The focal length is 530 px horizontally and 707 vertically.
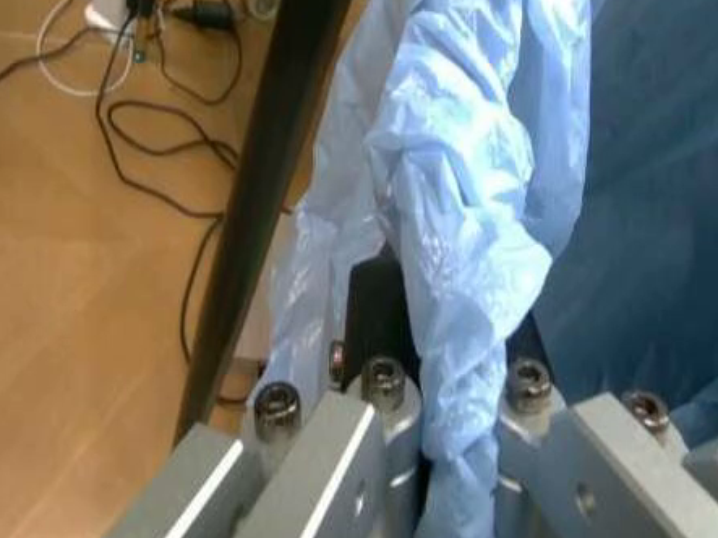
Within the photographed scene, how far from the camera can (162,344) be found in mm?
914

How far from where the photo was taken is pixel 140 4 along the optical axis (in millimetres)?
1082

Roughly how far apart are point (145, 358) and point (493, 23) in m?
0.888

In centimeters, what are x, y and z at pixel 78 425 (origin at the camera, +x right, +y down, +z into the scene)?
(-42.2, 17.7, 81.7)

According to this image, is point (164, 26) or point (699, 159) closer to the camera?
point (699, 159)

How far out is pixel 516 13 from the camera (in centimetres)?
10.7

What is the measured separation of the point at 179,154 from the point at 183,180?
0.167ft

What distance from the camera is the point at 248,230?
464mm

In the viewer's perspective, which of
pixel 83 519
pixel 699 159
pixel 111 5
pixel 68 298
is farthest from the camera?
pixel 111 5

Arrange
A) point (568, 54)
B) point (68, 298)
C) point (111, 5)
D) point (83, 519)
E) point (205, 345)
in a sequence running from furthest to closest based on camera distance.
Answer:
point (111, 5)
point (68, 298)
point (83, 519)
point (205, 345)
point (568, 54)

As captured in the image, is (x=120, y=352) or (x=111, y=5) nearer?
(x=120, y=352)

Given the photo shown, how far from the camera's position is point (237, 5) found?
4.442 feet

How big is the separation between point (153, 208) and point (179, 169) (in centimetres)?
9.1

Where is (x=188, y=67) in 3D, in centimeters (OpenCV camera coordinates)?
(-38.7, -34.6, 121.0)

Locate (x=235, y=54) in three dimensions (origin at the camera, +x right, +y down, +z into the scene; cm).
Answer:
(-29.7, -39.1, 128.2)

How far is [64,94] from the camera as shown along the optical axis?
1.059m

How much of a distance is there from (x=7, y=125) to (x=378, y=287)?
3.642 ft

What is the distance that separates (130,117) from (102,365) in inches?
16.51

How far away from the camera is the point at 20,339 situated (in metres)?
0.840

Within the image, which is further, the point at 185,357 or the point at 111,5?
the point at 111,5

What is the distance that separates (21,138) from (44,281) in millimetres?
239

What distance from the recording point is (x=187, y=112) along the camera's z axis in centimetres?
115.1

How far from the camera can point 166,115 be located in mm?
1127
